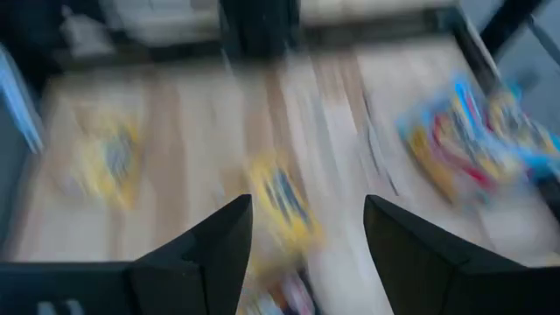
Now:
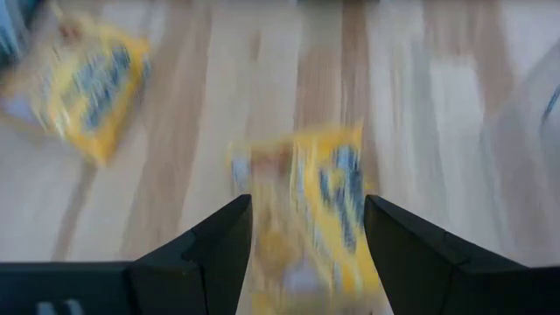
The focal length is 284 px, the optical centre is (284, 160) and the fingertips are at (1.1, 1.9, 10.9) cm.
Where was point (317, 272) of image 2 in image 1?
[273, 240]
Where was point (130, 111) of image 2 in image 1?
[138, 171]
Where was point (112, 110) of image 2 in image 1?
[128, 173]
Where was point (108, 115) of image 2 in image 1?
[126, 177]
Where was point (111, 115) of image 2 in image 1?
[128, 177]
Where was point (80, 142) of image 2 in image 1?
[112, 199]
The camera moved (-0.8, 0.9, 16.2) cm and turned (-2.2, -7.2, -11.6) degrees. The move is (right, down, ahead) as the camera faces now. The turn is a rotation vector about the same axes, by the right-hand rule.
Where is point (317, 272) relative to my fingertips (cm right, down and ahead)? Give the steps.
In image 1: (273, 240)
Lens distortion: small
Corrected for the turn = (273, 240) rotated by (2.2, 7.2, 11.6) degrees = (294, 228)
Parallax in y = 228 - 272 = -44 px
Pixels from centre = 228 - 160 = 68 px
Depth = (focal length * move down - pixels from centre * move ahead) / parallax = (284 * 0.9 - 68 * 16.2) / (-44) = (255.6 - 1101.6) / (-44) = -846 / (-44) = 19.2 cm
Right of the camera = (x - centre x) * depth / focal length = (317 - 284) * 19.2 / 284 = 2.2 cm
Down from the camera = (y - centre y) * depth / focal length = (272 - 160) * 19.2 / 284 = 7.6 cm
Offset = (right, down, depth) - fingertips = (2.2, 7.6, 19.2) - (1.1, 1.9, 10.9) = (1.1, 5.7, 8.3) cm
Between the fingers? no
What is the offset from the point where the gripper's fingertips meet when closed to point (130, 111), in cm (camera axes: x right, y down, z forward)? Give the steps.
In image 1: (138, 171)
Lens distortion: small
Corrected for the turn = (138, 171) rotated by (2.2, 7.2, 11.6) degrees = (182, 135)
Parallax in x = 182 - 130 = 52 px
Pixels from centre = 182 - 284 = -102 px
Depth = (focal length * move right - pixels from centre * move ahead) / parallax = (284 * (-0.8) - (-102) * 16.2) / 52 = (-227.2 - (-1652.4)) / 52 = 1425.2 / 52 = 27.4 cm
Right of the camera = (x - centre x) * depth / focal length = (130 - 284) * 27.4 / 284 = -14.9 cm
Down from the camera = (y - centre y) * depth / focal length = (111 - 160) * 27.4 / 284 = -4.7 cm
Offset = (right, down, depth) - fingertips = (-14.9, -4.7, 27.4) - (1.1, 1.9, 10.9) = (-16.0, -6.6, 16.5) cm
Between the fingers? no
